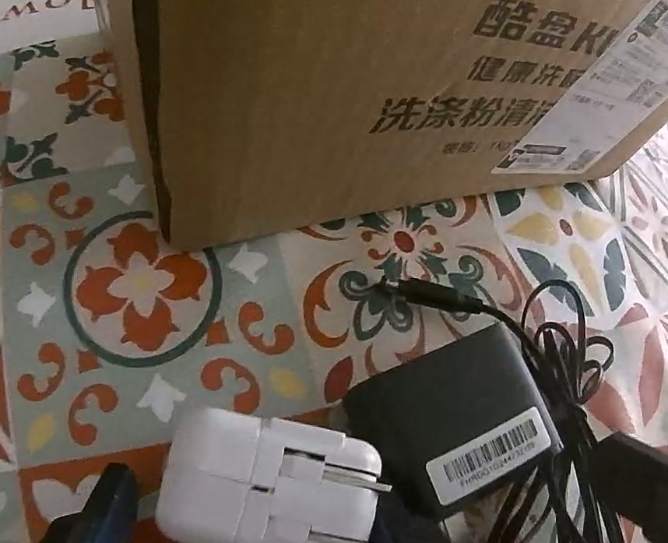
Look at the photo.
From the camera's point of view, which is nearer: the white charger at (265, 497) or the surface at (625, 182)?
the white charger at (265, 497)
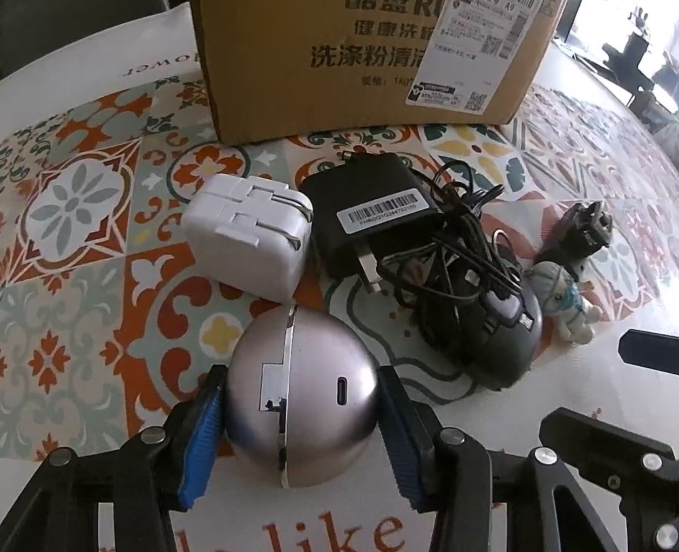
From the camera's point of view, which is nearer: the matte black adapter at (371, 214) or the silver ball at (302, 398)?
the silver ball
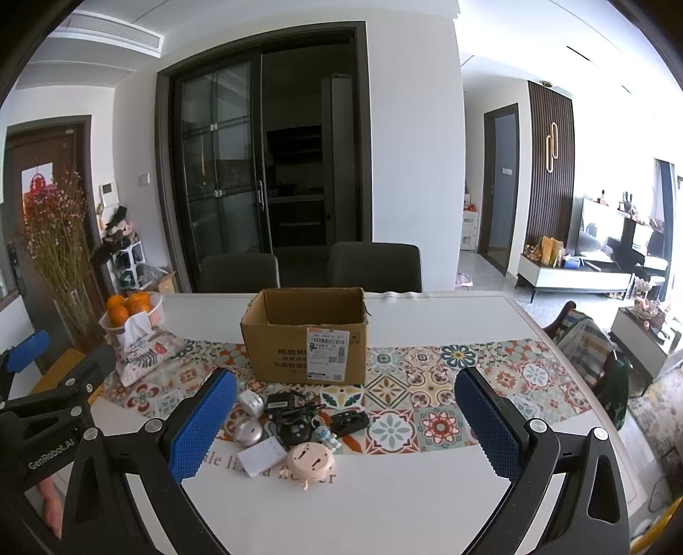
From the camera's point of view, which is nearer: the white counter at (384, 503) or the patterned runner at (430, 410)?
the white counter
